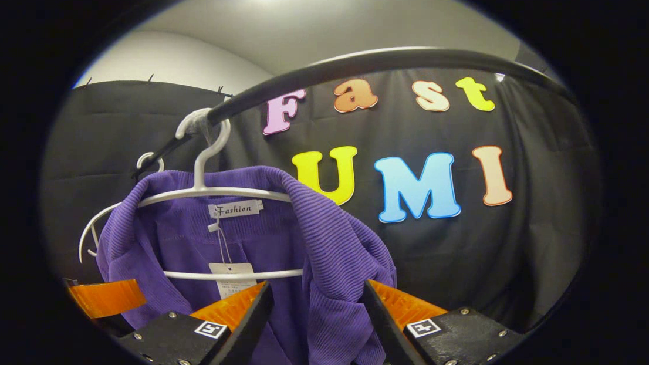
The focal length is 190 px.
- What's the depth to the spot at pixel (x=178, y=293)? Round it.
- 12 centimetres
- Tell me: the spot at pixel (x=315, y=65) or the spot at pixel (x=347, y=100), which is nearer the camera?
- The spot at pixel (x=315, y=65)
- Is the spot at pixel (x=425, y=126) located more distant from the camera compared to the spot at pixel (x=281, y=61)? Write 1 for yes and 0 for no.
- 0
